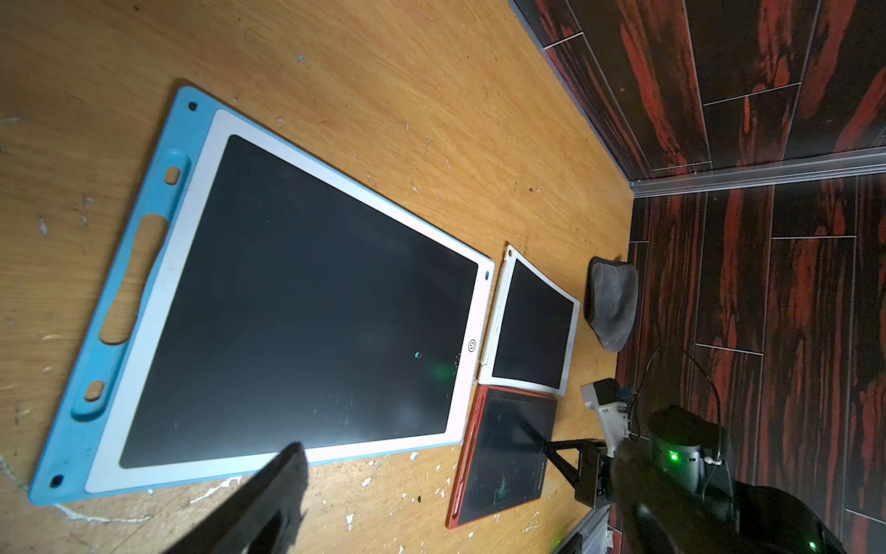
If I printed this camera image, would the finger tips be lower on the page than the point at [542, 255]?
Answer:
yes
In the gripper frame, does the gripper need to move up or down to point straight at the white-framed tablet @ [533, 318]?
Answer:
down
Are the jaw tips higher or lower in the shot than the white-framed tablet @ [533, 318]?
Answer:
lower
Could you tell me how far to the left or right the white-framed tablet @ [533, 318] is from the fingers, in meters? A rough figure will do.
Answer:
0.12 m to the right
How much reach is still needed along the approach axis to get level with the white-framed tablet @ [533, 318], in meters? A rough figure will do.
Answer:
0.31 m
